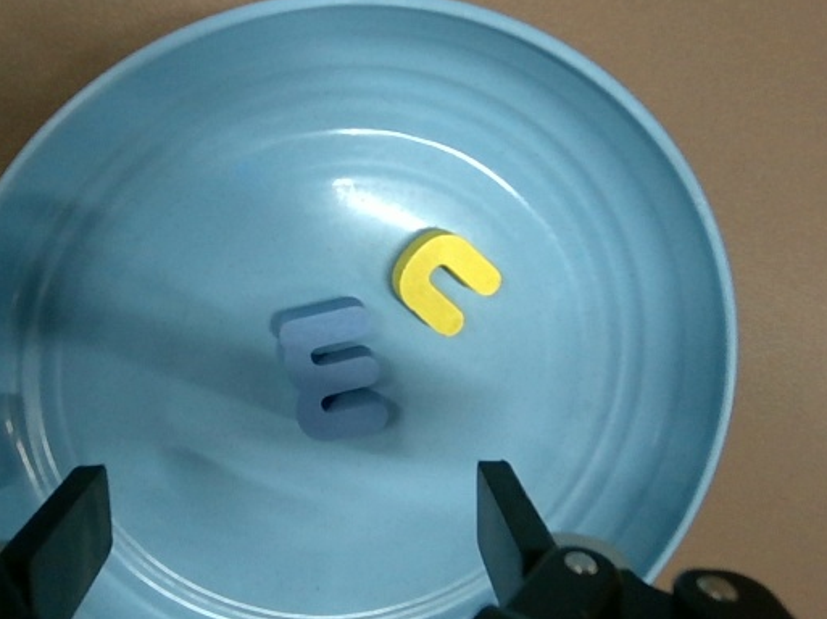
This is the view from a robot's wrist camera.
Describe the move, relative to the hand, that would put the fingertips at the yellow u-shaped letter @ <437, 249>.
37 millimetres right; 59 millimetres up; 1 millimetre forward.
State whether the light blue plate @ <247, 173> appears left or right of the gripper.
Left.
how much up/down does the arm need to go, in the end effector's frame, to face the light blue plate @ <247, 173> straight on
78 millimetres up.
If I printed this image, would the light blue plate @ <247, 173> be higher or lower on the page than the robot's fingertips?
The light blue plate @ <247, 173> is higher in the image.
